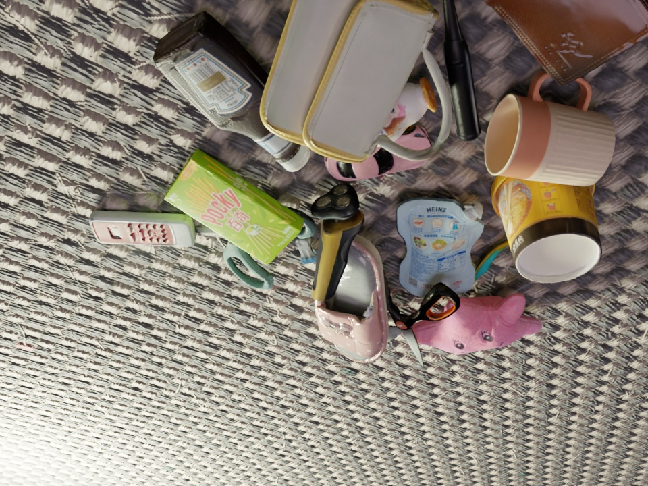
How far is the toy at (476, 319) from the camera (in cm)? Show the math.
Opposite edges: (416, 341), (539, 321)
Real size across the view: about 18.7 cm
Size in pixels = sqrt((539 - 416)^2 + (341 - 321)^2) = 125 px
Focal length: about 620 px
Depth = focal length * real size / size in pixels = 620 * 18.7 / 125 = 92.8 cm
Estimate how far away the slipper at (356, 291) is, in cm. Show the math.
Opposite edges: (357, 235), (372, 360)
Real size across the view: about 18.1 cm
Size in pixels = sqrt((372 - 357)^2 + (360 - 235)^2) = 126 px
Depth = focal length * real size / size in pixels = 620 * 18.1 / 126 = 89.1 cm
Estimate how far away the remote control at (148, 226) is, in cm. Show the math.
Opposite edges: (90, 225), (195, 230)
Real size across the view: about 14.1 cm
Size in pixels = sqrt((195 - 90)^2 + (230 - 225)^2) = 105 px
Depth = focal length * real size / size in pixels = 620 * 14.1 / 105 = 83.3 cm
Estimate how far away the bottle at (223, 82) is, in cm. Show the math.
Opposite edges: (172, 29), (306, 163)
Real size across the view: about 19.7 cm
Size in pixels = sqrt((306 - 172)^2 + (163 - 29)^2) = 190 px
Depth = focal length * real size / size in pixels = 620 * 19.7 / 190 = 64.3 cm
